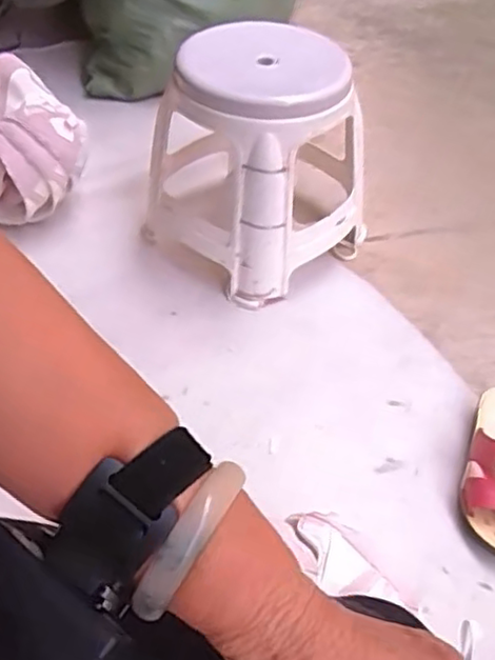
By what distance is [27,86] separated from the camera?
1.124 metres

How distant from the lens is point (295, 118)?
880 millimetres

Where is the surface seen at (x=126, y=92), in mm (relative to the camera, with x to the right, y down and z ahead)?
(-244, -482, 1383)

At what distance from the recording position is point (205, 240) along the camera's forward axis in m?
1.017

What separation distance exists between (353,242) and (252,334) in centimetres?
26.5

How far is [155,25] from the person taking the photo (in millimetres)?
1309

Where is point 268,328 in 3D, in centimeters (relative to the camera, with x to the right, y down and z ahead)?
(3.1, -0.2, 101.3)

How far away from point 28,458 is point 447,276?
926 millimetres

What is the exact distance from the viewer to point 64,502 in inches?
10.15

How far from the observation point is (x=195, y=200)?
40.37 inches

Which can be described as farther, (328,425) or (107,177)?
(107,177)

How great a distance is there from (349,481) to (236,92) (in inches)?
20.25

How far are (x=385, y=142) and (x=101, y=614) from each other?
1302mm

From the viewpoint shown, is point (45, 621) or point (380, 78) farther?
point (380, 78)

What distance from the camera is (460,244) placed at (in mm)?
1148

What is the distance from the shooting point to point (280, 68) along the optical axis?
93.5 centimetres

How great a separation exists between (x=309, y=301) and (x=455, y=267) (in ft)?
0.831

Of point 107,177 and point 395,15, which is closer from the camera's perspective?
point 107,177

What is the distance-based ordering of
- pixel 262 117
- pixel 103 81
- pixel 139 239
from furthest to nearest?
pixel 103 81
pixel 139 239
pixel 262 117

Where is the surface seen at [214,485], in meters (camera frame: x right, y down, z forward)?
(-0.013, 0.060, 0.267)

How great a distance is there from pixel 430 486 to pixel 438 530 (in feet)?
0.174

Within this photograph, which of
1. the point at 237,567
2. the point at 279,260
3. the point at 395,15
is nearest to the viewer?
the point at 237,567

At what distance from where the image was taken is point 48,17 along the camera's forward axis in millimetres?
1750
